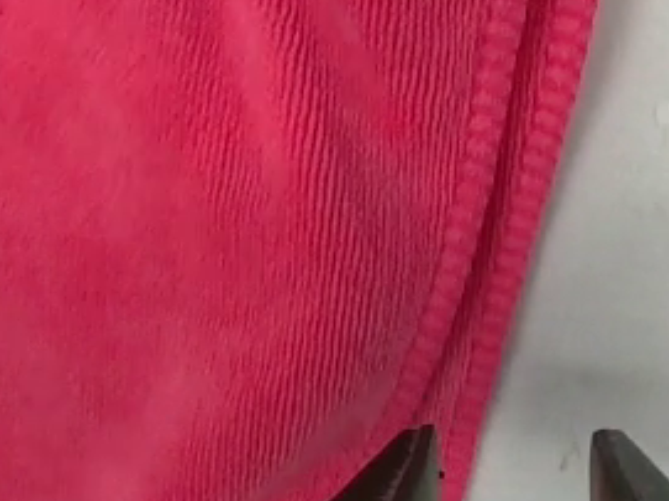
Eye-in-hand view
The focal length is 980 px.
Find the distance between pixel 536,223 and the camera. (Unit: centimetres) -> approximately 15.7 cm
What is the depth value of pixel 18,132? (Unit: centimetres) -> approximately 17.8 cm
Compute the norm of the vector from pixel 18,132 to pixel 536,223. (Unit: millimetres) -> approximately 89 mm
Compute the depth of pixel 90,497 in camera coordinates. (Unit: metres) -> approximately 0.194 m
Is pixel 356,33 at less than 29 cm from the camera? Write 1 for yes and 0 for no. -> 1
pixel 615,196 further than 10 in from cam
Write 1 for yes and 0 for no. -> 0
